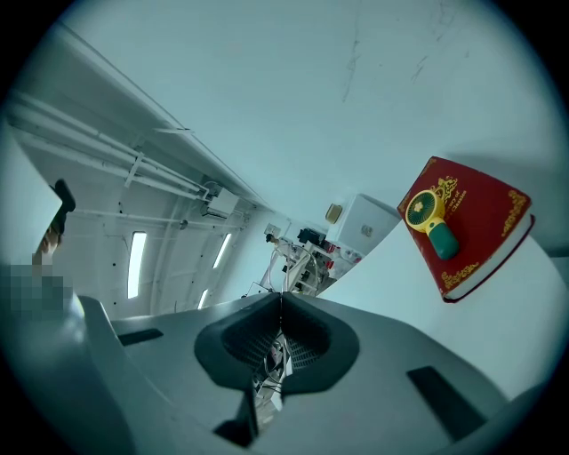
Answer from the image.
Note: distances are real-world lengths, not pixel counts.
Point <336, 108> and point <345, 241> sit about 0.576 m from each other.
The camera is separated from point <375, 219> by 0.647 m.
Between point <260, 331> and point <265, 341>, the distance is 0.012 m.
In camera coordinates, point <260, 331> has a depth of 0.079 m.
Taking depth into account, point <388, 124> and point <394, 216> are 0.562 m apart.
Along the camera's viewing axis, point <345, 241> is 0.663 m out.
